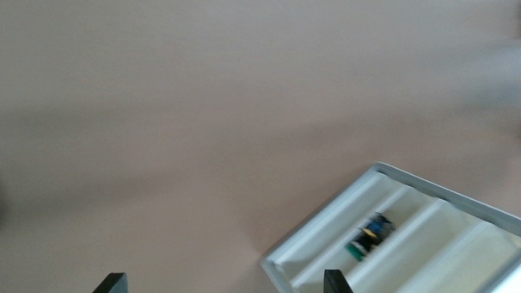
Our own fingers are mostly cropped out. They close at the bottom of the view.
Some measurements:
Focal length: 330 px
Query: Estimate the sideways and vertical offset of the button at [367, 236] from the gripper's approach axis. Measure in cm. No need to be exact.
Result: right: 19 cm, down: 10 cm
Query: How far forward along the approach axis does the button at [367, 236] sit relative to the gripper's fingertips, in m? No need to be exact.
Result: approximately 0.34 m
